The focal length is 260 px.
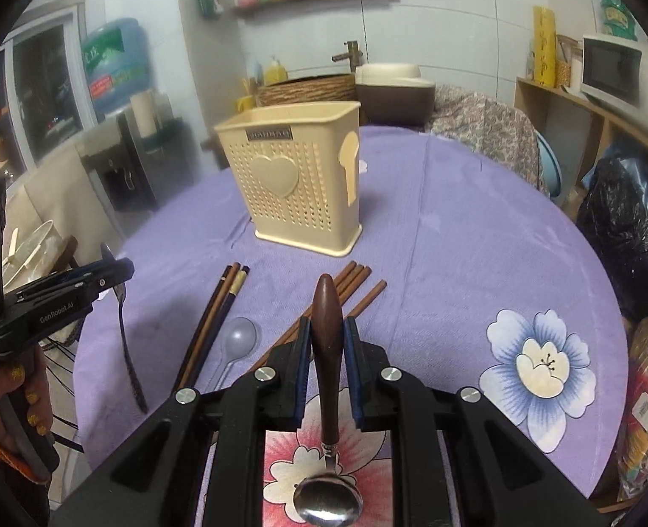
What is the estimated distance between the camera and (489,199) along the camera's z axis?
33.0cm

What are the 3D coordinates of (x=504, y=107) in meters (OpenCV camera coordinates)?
(0.516, -0.444, 0.513)

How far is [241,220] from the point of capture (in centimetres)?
36.4

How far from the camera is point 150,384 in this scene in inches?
7.73

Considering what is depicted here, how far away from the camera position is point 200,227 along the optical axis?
372 millimetres

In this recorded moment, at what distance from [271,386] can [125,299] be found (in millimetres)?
333

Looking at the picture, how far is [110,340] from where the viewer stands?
236mm

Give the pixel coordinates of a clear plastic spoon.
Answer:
(238,340)

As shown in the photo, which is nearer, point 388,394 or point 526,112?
point 388,394

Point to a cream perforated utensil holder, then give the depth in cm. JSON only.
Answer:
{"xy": [297, 183], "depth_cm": 24.1}

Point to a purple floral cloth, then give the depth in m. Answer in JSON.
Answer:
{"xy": [475, 239], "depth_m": 0.278}

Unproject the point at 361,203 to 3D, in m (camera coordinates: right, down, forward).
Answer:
(0.052, -0.083, 0.357)

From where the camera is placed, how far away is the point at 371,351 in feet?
0.305

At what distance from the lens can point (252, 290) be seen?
0.270 metres

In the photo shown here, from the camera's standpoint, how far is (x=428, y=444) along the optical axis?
0.148 ft

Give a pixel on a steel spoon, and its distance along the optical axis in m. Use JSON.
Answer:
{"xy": [327, 349], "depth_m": 0.114}

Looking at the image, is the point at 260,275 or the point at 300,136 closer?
the point at 300,136

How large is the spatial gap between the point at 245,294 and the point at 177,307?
0.087m

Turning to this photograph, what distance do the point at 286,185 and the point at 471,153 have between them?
0.411 meters

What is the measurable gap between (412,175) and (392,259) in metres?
0.196

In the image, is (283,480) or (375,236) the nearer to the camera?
(283,480)
